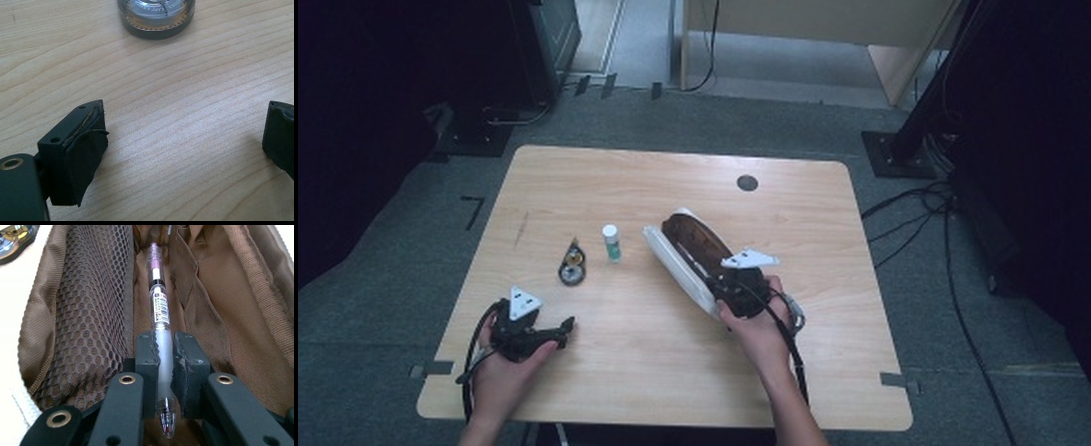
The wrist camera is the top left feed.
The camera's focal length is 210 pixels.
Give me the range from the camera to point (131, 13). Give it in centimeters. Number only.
12.8
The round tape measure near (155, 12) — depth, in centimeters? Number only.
12.3
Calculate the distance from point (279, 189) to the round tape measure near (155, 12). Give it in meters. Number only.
0.113
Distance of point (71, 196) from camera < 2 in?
No.
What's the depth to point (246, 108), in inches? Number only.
4.2
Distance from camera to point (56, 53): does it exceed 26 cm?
No.
